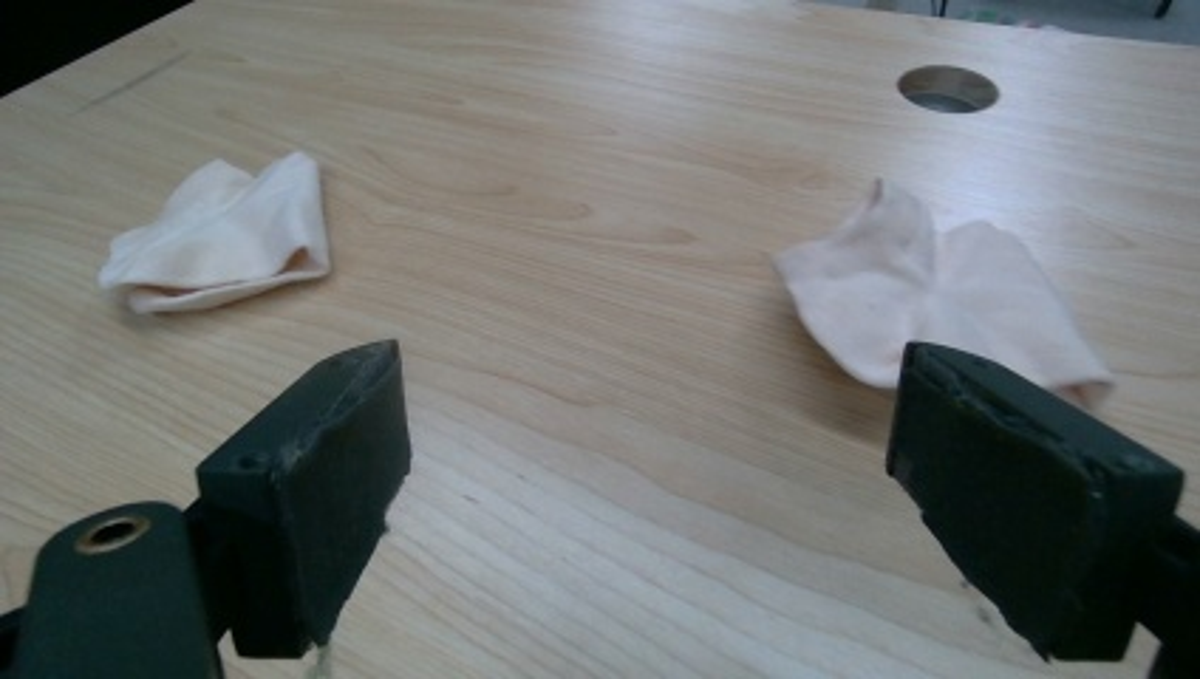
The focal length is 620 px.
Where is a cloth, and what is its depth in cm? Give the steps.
Location: (236, 241)
Edge pixels: (112, 247), (323, 220)
Apparent size = √((323 − 112)² + (247 − 220)²) = 213 px
Actual size ≈ 9.6 cm
Distance from the camera = focal length × actual size ÷ apparent size = 620 × 9.6 ÷ 213 = 27.9 cm
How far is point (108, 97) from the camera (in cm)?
39.3
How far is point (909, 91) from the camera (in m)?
0.330
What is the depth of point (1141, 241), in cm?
24.6
